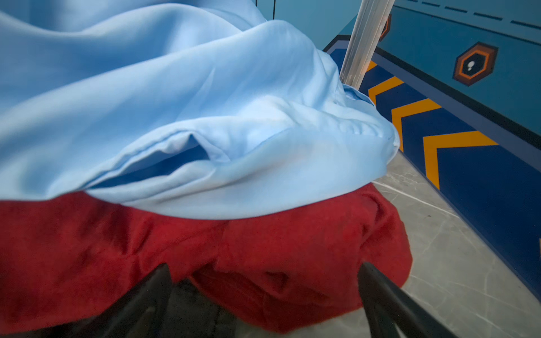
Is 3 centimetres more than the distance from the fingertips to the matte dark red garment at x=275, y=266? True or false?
true
